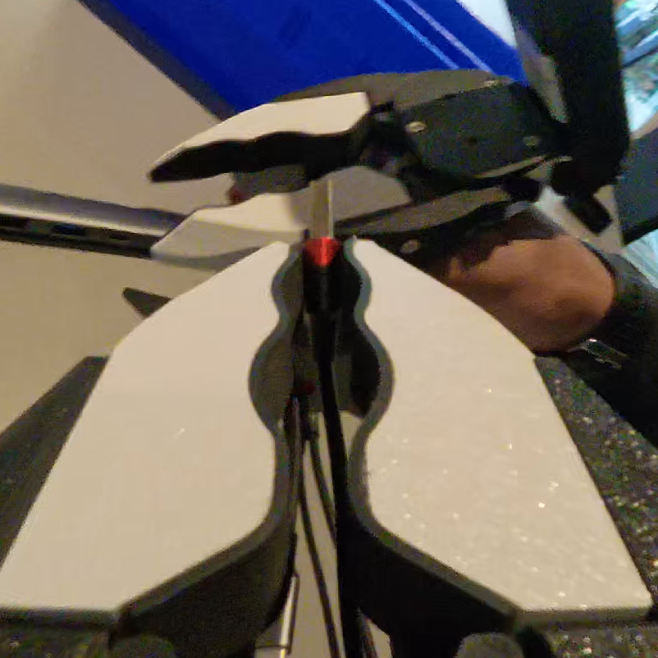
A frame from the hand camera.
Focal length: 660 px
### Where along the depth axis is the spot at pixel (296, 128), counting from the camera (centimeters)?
25.7 cm.

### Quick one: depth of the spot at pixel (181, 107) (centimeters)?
35.8 cm.

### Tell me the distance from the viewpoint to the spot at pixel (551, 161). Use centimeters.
24.0 cm.

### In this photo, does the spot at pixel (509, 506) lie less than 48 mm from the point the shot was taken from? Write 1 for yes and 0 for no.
0

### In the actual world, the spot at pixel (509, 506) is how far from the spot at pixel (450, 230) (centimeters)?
16.2 cm.

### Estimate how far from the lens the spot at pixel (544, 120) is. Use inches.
9.7 in.

